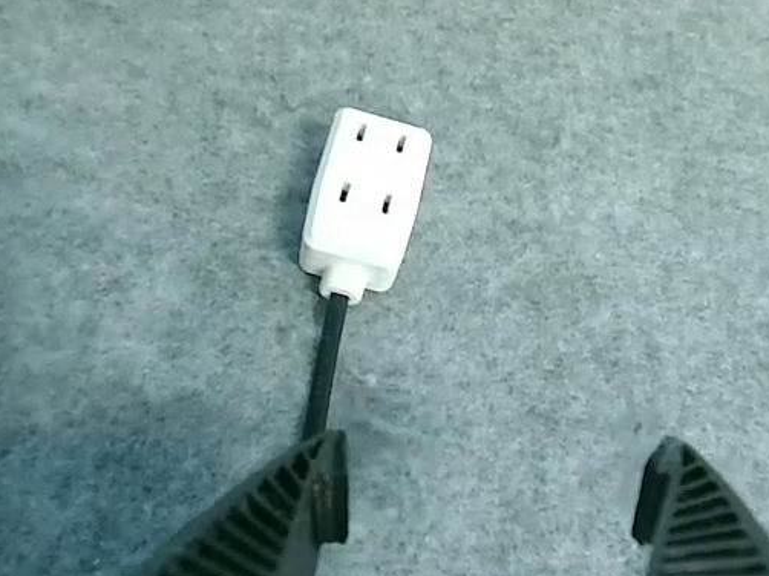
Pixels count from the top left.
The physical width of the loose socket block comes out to 3.1 centimetres.
